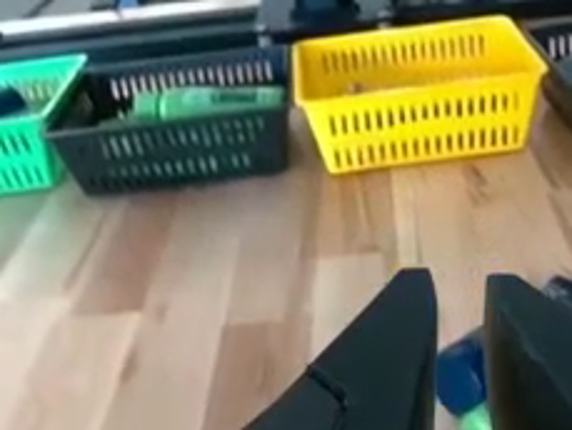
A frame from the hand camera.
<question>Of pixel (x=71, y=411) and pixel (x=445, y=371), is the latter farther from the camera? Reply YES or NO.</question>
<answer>NO.</answer>
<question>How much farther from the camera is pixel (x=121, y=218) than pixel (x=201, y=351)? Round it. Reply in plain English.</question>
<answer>The extra depth of pixel (x=121, y=218) over pixel (x=201, y=351) is 12cm.</answer>
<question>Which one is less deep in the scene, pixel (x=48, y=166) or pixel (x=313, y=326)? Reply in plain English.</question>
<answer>Between pixel (x=313, y=326) and pixel (x=48, y=166), the nearer to the camera turns out to be pixel (x=313, y=326).</answer>
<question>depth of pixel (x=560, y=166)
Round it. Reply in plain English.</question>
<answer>The range from the camera to pixel (x=560, y=166) is 48cm.</answer>
